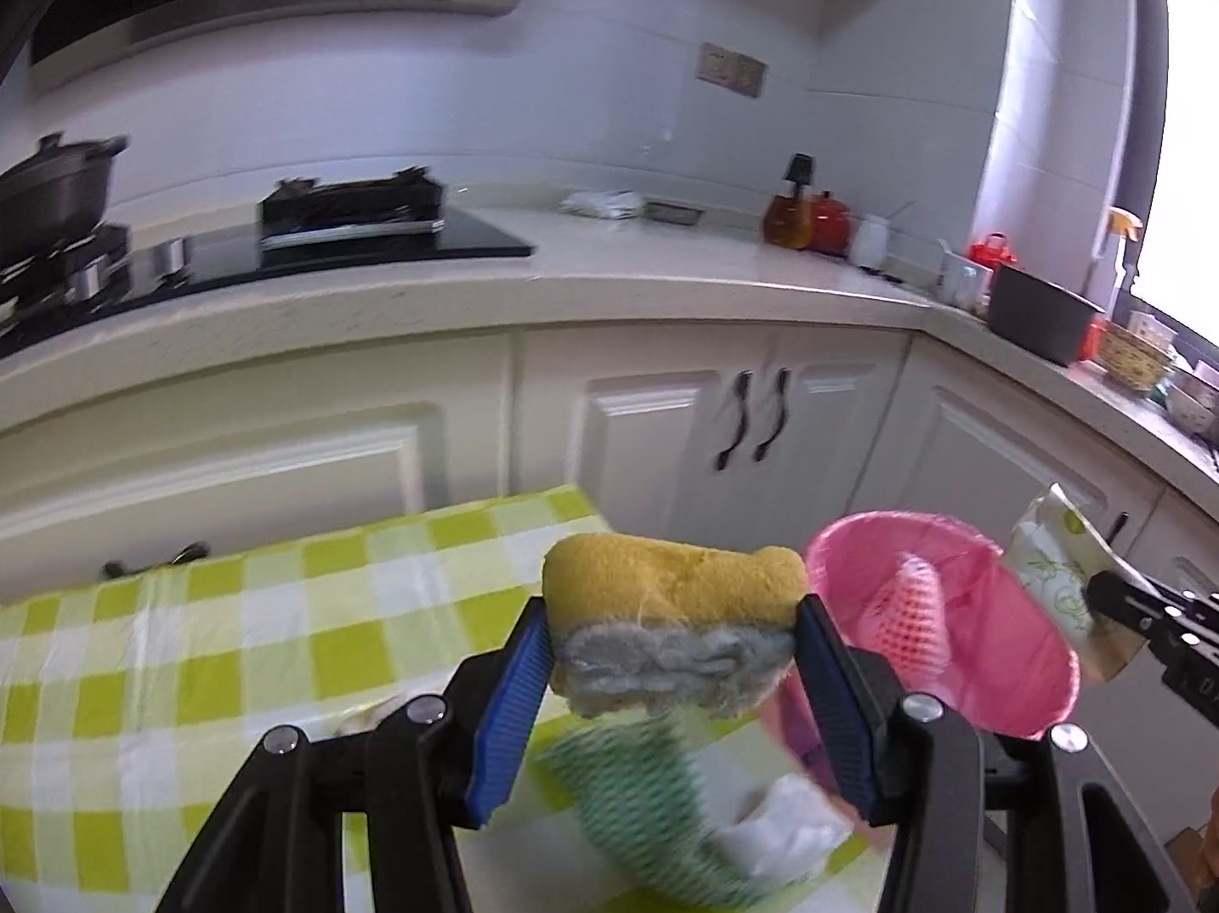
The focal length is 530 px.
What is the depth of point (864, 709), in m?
0.080
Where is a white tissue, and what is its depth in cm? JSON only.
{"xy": [788, 838], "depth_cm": 20.1}
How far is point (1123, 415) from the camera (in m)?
0.461
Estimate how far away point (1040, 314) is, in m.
0.561
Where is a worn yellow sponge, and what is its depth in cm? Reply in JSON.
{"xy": [651, 623], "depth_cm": 11.8}
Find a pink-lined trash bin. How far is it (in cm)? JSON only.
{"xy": [915, 588], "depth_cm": 38.3}
